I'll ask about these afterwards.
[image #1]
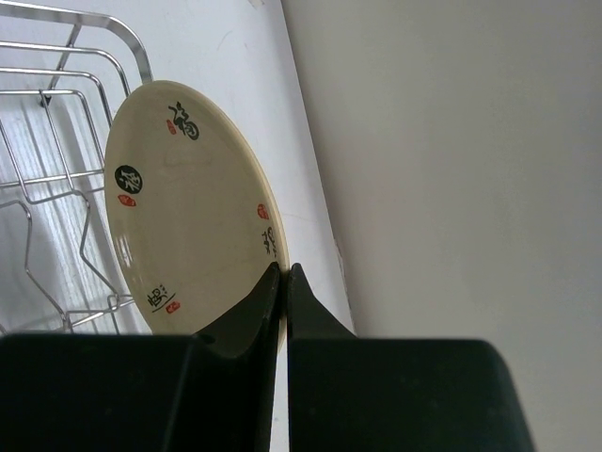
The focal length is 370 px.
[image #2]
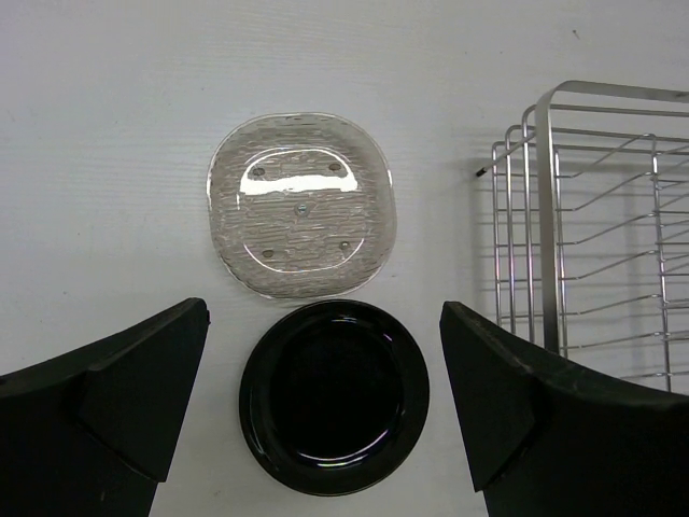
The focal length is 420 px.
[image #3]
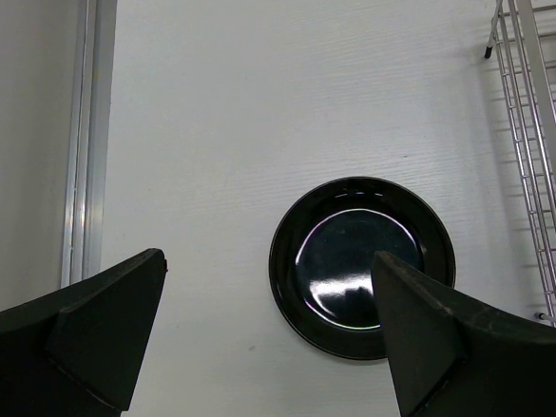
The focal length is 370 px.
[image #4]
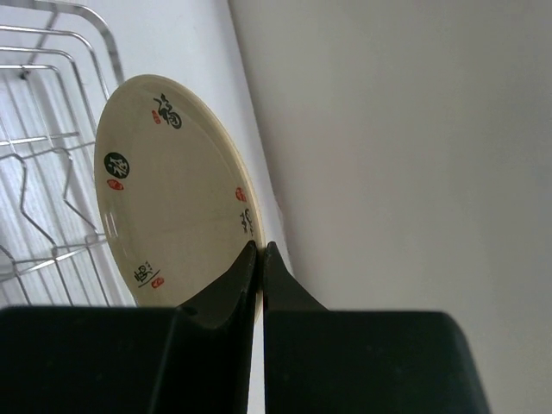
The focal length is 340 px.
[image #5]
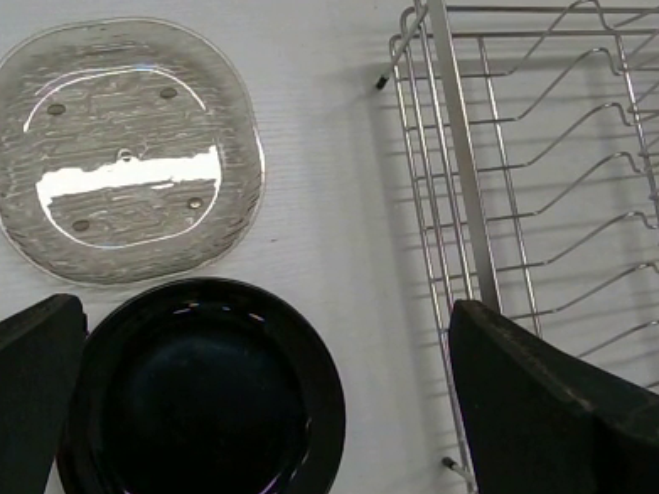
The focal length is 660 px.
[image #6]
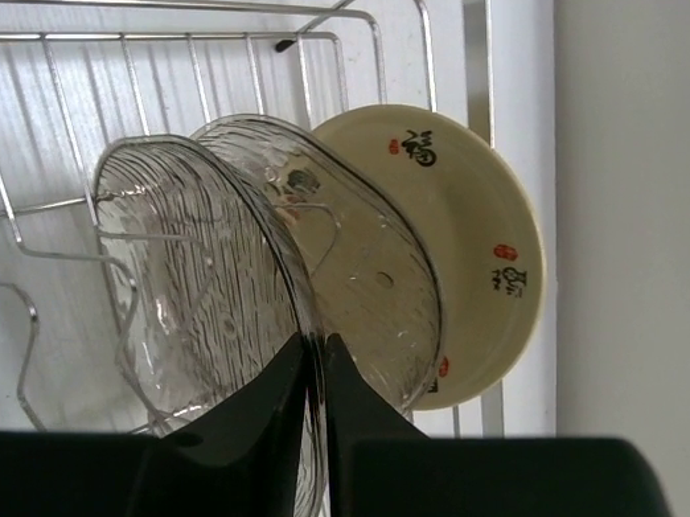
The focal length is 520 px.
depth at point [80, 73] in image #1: 10.5 inches.
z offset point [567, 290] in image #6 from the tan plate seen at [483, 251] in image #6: 12.5 inches.
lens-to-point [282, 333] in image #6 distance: 6.3 inches.
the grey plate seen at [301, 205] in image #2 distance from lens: 13.5 inches.
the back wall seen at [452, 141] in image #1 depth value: 15.9 inches.
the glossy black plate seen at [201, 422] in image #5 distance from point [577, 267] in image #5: 10.5 inches.
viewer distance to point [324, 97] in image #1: 19.5 inches.
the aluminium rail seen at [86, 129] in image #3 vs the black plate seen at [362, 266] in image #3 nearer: The black plate.
